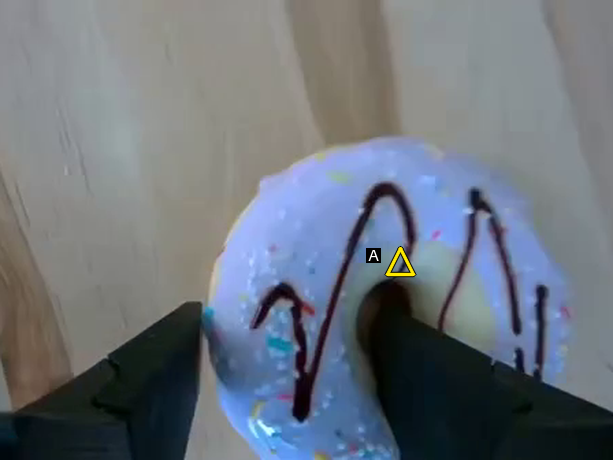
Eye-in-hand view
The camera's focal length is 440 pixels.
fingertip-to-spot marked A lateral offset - 2.3 centimetres to the right
